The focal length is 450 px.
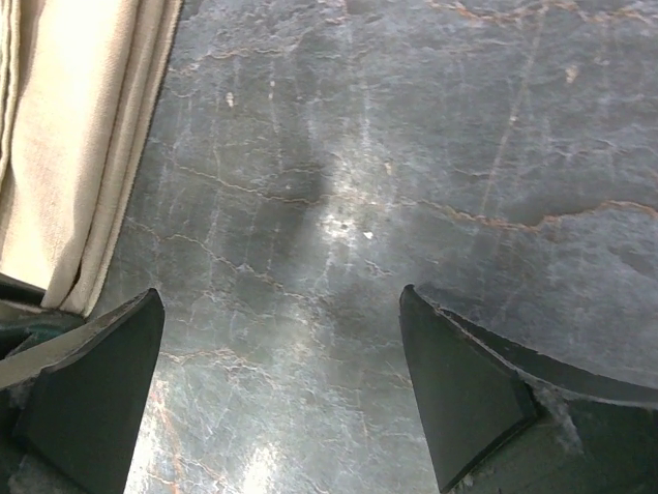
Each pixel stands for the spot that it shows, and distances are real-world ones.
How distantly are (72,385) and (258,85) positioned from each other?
0.131 m

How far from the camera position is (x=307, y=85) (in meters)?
0.166

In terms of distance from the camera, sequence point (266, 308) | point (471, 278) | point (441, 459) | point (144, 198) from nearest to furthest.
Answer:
point (441, 459)
point (471, 278)
point (266, 308)
point (144, 198)

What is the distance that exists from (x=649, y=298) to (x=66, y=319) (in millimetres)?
232

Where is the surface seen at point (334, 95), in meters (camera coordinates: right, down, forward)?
(0.002, -0.054, 0.162)

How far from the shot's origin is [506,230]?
0.143 metres

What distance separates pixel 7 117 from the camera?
22.8cm

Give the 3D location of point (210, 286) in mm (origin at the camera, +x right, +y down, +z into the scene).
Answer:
(-52, 17, 191)

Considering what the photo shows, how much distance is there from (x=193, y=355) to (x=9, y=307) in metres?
0.079

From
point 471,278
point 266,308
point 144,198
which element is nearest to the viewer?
point 471,278

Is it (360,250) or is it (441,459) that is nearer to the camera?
(441,459)

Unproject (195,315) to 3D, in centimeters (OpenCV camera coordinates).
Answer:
(-6.0, 3.1, 19.6)

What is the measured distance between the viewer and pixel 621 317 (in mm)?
133

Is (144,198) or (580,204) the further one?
(144,198)

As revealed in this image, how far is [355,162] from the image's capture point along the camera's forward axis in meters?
0.161

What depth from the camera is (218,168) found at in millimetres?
185

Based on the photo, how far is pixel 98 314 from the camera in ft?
0.729

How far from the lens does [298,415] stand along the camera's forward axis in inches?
7.00

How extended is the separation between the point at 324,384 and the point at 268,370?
2.5 centimetres

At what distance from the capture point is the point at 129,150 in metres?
0.204

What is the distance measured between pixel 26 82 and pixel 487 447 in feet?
0.889

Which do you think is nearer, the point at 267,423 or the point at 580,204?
the point at 580,204
